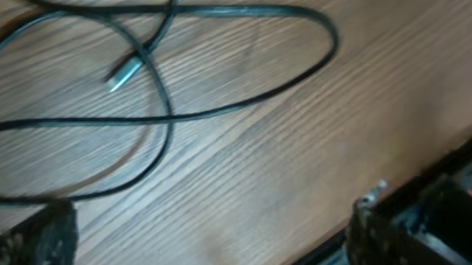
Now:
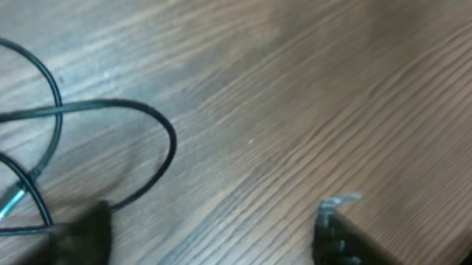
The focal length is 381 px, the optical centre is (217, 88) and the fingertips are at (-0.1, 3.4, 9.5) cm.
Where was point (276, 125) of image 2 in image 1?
[366, 20]
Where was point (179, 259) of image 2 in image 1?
[259, 131]
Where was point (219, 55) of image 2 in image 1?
out of view
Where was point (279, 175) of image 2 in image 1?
[354, 67]
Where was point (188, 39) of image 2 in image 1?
out of view
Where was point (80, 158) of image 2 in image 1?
[187, 39]
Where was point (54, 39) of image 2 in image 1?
out of view
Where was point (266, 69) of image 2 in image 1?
out of view
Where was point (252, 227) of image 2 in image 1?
[321, 109]
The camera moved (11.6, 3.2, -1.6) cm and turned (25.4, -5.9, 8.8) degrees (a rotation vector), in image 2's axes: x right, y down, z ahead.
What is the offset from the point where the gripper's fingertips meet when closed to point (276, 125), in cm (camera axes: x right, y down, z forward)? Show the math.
In image 1: (366, 20)
Lens distortion: small
Corrected for the turn = (366, 20) rotated by (-25.4, 5.9, -8.8) degrees = (415, 165)
Disparity in x = 415 - 276 = 139 px
Pixels from centre = 415 - 217 = 198 px
Depth = (focal length * move right - pixels from centre * move ahead) / disparity = (381 * 11.6 - 198 * (-1.6)) / 139 = (4419.6 - (-316.8)) / 139 = 4736.4 / 139 = 34.1 cm
Right of the camera = (x - centre x) * depth / focal length = (276 - 217) * 34.1 / 381 = 5.3 cm
Down from the camera = (y - centre y) * depth / focal length = (125 - 88) * 34.1 / 381 = 3.3 cm
Offset = (right, down, depth) - fingertips = (5.3, 3.3, 34.1) - (-0.1, 3.4, 9.5) = (5.4, -0.1, 24.6) cm
Would the fingertips close on that exact spot? no
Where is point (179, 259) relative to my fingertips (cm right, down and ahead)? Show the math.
In image 1: (259, 131)
Lens distortion: small
Corrected for the turn = (259, 131) rotated by (-25.4, 5.9, -8.8) degrees = (332, 314)
Disparity in x = 332 - 179 = 153 px
Pixels from centre = 332 - 217 = 115 px
Depth = (focal length * move right - pixels from centre * move ahead) / disparity = (381 * 11.6 - 115 * (-1.6)) / 153 = (4419.6 - (-184)) / 153 = 4603.6 / 153 = 30.1 cm
Right of the camera = (x - centre x) * depth / focal length = (179 - 217) * 30.1 / 381 = -3.0 cm
Down from the camera = (y - centre y) * depth / focal length = (259 - 88) * 30.1 / 381 = 13.5 cm
Offset = (right, down, depth) - fingertips = (-3.0, 13.5, 30.1) - (-0.1, 3.4, 9.5) = (-2.9, 10.1, 20.6) cm
Would the fingertips close on that exact spot? no
